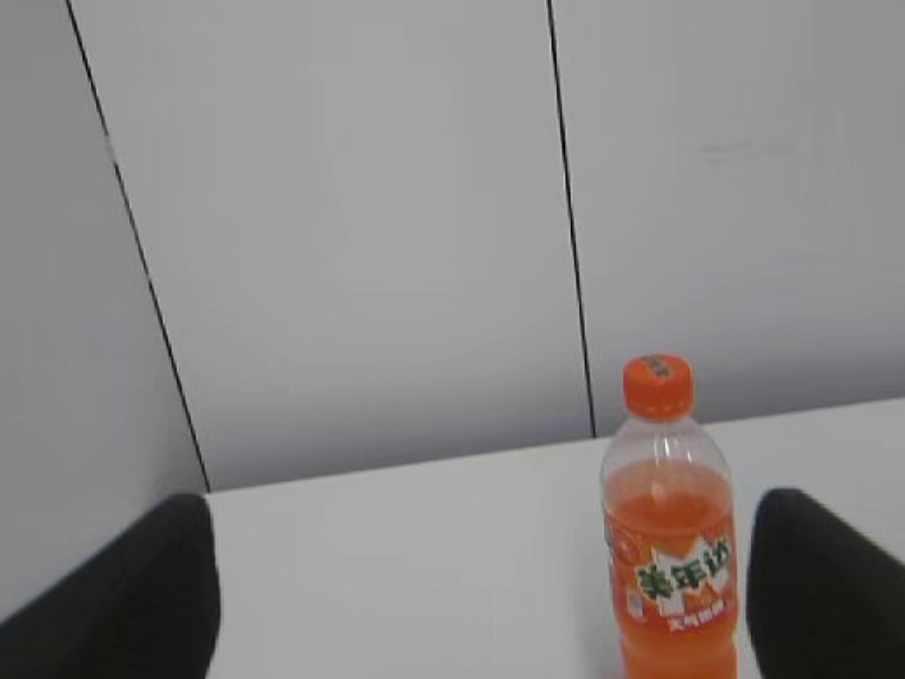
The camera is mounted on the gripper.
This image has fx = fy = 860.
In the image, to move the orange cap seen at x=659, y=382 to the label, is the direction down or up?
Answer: Down.
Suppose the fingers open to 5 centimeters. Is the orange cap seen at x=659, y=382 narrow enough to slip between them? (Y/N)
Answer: Y.
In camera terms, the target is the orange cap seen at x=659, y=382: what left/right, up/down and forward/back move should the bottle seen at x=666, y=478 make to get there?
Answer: 0.4 centimeters to the left; 4.3 centimeters up; 0.7 centimeters back.
